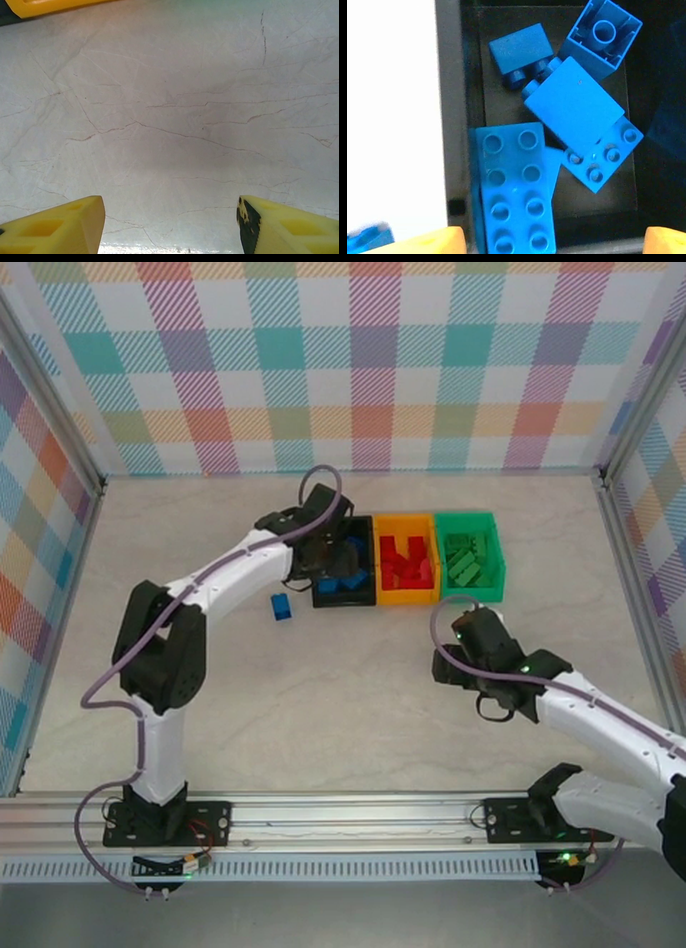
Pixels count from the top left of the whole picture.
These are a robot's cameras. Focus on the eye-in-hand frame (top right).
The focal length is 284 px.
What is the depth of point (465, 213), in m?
0.106
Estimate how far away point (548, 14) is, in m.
0.191
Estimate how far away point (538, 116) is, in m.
0.136
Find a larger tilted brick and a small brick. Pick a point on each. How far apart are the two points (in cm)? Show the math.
Larger tilted brick: pixel (575, 103), depth: about 13.8 cm
Small brick: pixel (520, 49), depth: about 15.6 cm
Difference in the image plane: about 4.3 cm
Depth difference = 15.6 - 13.8 = 1.8 cm
Distance = sqrt(difference in the image plane^2 + depth difference^2) = sqrt(4.3^2 + 1.8^2) = 4.7 cm
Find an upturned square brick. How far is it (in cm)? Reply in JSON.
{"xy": [603, 35], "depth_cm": 16.2}
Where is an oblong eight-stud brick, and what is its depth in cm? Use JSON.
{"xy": [514, 193], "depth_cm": 13.3}
